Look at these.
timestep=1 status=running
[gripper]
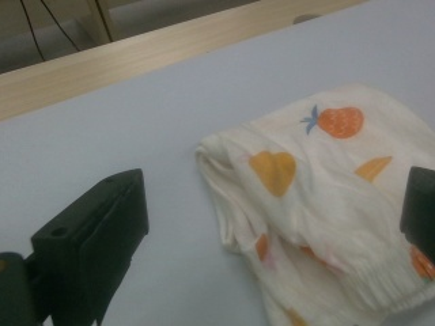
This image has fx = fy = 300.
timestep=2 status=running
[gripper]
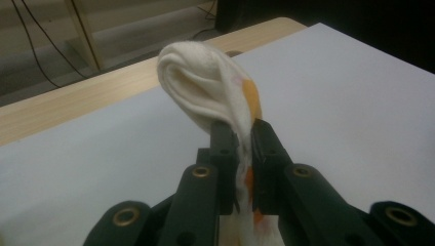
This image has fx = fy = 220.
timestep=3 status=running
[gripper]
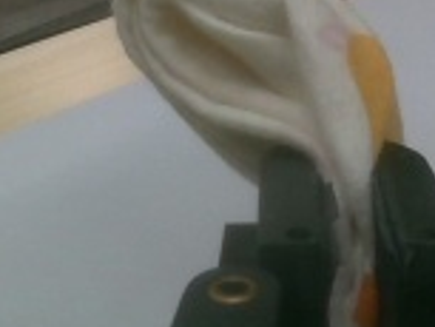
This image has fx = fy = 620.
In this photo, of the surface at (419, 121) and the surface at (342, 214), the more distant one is the surface at (419, 121).
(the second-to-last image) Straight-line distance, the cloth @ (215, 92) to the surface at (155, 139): eighteen centimetres.
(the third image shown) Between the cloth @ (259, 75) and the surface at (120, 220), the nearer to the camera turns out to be the cloth @ (259, 75).
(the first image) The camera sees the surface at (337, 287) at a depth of thirteen centimetres.
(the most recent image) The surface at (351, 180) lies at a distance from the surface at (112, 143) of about twenty-seven centimetres.
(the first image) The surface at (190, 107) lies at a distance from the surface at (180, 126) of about two centimetres.
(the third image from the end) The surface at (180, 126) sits twenty-two centimetres from the camera.
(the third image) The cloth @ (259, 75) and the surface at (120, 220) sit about twenty-two centimetres from each other.
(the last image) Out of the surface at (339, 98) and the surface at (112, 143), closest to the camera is the surface at (339, 98).
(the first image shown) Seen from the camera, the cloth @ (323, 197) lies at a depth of fifteen centimetres.
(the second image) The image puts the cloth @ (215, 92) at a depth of eleven centimetres.
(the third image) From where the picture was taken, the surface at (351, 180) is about nine centimetres away.
